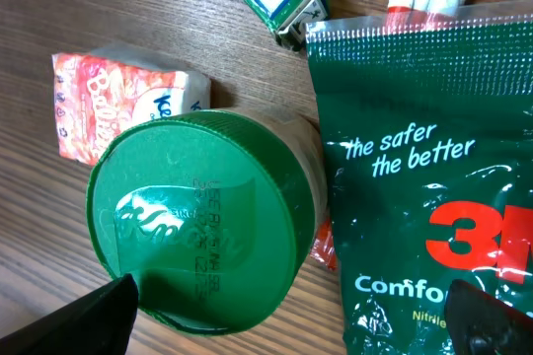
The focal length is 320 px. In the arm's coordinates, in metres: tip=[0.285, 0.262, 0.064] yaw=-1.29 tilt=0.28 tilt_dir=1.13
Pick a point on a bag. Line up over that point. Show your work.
Bag: at (464, 108)
Where the gripper would land: (290, 293)
Offset right in the picture ≈ 0.051 m
Offset up in the picture ≈ 0.053 m
Picture right, in the arm's axes = (cos(yaw), sin(yaw)) = (cos(-1.29), sin(-1.29)) = (0.277, -0.961)
Picture up, in the arm's axes = (-sin(yaw), cos(yaw)) = (0.961, 0.277)
Move = offset right · picture right + offset up · picture up = 0.051 · (0.277, -0.961) + 0.053 · (0.961, 0.277) = (0.065, -0.034) m
Goal = tip + move = (0.285, 0.262) + (0.065, -0.034) = (0.350, 0.228) m
Length of the move = √(0.065² + (-0.034)²) = 0.073 m
Already lined up (within 0.02 m)? 0.073 ≥ 0.02, so no
